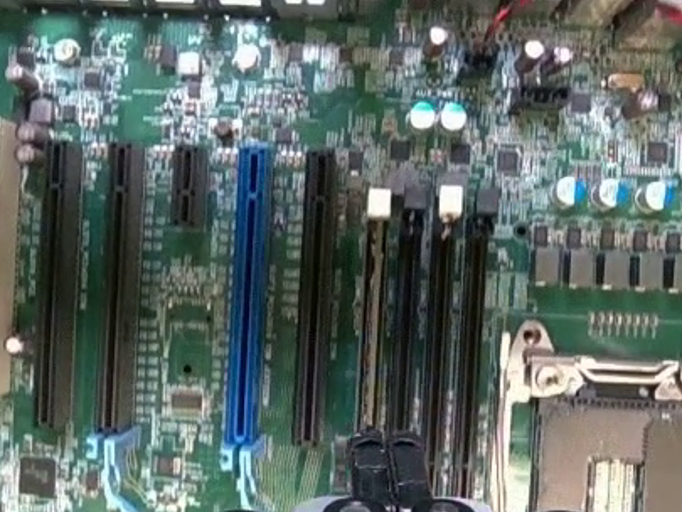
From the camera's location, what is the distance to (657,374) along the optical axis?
202mm

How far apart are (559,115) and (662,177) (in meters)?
0.04

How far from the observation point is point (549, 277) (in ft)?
0.66

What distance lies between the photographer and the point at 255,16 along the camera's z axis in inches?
8.30

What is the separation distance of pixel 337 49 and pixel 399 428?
0.393 ft

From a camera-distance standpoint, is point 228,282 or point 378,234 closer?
point 378,234

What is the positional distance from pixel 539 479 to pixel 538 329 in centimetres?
4.6

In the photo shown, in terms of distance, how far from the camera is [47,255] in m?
0.20

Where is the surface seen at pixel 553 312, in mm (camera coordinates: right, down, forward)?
(66, 18, 206)

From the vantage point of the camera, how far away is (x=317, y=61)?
210mm

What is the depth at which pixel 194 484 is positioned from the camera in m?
0.21

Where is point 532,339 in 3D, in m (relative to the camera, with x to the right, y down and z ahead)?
(0.060, 0.026, 0.207)

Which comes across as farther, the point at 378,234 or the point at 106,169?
the point at 106,169

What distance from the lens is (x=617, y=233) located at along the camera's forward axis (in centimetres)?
20.6

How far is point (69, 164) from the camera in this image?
0.667 feet

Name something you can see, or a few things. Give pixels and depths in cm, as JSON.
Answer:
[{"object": "motherboard", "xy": [214, 112], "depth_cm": 21.0}]

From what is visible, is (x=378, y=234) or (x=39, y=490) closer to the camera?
(x=378, y=234)

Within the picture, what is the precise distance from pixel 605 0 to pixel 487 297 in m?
0.09
